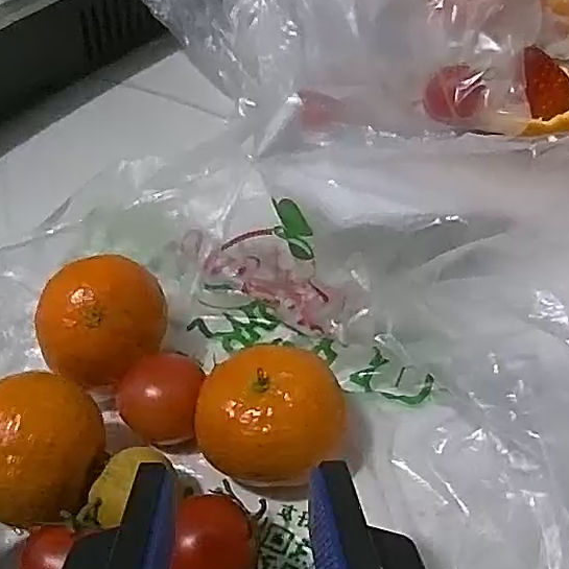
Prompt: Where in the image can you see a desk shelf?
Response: There isn't a desk shelf in this view.

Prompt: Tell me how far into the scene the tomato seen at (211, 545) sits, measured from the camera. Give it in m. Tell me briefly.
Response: About 0.144 m.

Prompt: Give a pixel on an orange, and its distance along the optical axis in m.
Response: (268, 407), 0.159 m

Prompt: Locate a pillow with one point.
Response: I can't find the pillow in this picture.

